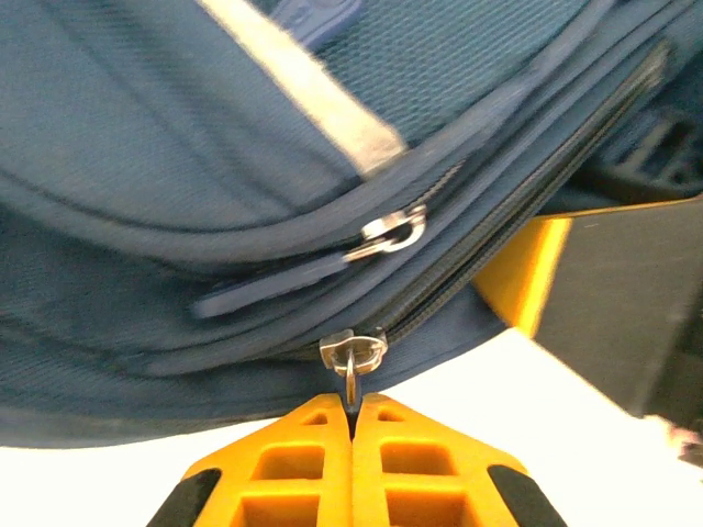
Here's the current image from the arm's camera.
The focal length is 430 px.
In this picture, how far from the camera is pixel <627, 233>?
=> Approximately 106 mm.
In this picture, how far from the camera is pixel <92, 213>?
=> Approximately 81 mm.
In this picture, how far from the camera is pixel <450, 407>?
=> Approximately 191 mm.
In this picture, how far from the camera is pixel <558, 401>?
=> Approximately 209 mm.
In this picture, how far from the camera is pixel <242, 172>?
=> Approximately 85 mm.
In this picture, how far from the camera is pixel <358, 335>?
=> Approximately 105 mm.
